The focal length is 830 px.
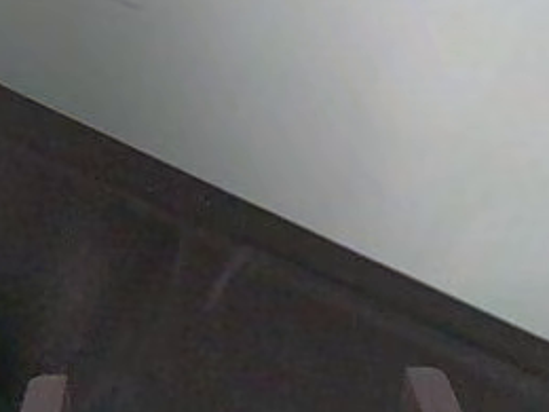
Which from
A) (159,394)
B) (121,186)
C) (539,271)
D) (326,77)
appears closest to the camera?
(159,394)

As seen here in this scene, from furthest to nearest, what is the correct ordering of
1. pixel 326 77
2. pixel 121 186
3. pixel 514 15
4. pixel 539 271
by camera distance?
pixel 539 271 → pixel 326 77 → pixel 514 15 → pixel 121 186

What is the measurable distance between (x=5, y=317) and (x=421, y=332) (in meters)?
0.189

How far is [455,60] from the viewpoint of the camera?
0.681m

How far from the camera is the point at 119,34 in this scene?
28.74 inches

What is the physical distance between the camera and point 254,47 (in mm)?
710

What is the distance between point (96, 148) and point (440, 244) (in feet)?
1.396

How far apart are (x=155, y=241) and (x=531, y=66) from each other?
0.408 metres

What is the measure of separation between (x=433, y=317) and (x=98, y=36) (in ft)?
1.473

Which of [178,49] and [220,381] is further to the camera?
[178,49]

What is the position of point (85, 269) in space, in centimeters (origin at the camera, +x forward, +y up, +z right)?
(34.9, -2.6, -7.9)

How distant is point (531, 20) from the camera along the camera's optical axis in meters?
0.653

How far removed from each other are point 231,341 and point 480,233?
450 millimetres

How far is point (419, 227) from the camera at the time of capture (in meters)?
0.763

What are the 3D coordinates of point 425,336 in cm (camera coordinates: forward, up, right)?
(39.8, -5.8, 6.7)

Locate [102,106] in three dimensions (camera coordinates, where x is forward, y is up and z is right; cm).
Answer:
(77.1, 9.4, -16.2)

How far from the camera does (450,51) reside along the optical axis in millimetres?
678

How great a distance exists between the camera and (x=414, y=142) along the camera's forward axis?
72.3cm

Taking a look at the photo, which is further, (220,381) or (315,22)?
(315,22)

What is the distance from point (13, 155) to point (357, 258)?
176 millimetres

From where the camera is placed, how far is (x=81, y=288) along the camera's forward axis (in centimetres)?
33.9

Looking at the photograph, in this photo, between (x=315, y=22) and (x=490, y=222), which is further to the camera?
(x=490, y=222)

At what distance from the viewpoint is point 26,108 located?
0.422m
